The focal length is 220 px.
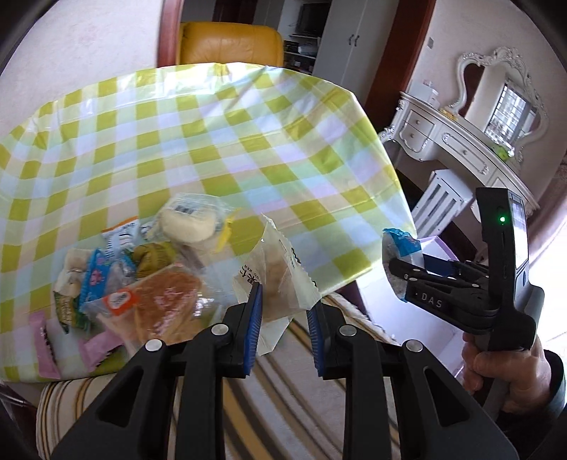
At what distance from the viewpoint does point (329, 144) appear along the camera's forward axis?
431 mm

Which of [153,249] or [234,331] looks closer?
[234,331]

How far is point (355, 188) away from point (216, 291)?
1.045ft

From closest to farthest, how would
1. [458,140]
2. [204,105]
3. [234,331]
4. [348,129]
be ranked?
[234,331] < [348,129] < [204,105] < [458,140]

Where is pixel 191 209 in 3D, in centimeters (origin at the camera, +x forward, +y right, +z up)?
(24.0, -10.9, 3.1)

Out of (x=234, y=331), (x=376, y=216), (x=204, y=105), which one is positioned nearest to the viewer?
(x=234, y=331)

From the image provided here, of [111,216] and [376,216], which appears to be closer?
[111,216]

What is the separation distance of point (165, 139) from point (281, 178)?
284mm

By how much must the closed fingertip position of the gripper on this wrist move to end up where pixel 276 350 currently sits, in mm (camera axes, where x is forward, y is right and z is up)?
(42, -7, -66)

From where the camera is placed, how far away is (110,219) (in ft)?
0.834

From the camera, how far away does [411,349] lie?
0.061 meters

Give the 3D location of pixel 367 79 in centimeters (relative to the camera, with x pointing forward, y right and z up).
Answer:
(143.4, 72.1, 135.9)

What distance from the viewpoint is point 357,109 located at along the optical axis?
39.0 cm

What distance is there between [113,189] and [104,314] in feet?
0.915

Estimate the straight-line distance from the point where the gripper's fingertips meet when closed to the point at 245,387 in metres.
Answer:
0.088

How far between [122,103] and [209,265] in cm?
51.3

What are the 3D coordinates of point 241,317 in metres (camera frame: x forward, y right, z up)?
(0.085, -0.018, -0.034)

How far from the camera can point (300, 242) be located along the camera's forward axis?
29.9cm

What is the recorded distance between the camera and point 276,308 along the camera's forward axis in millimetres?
109

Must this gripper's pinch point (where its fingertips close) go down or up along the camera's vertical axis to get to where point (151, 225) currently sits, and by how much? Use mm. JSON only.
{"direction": "up", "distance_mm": 48}

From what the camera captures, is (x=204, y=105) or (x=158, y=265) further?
(x=204, y=105)

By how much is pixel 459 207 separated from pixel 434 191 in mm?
176

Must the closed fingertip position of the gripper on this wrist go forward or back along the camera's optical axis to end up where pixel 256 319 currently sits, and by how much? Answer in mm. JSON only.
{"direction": "back", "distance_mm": 36}

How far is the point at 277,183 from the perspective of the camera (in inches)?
14.71

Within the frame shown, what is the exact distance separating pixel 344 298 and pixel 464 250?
5.784 ft

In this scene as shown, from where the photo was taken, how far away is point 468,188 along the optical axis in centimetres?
98.1

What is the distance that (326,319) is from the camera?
0.085 m
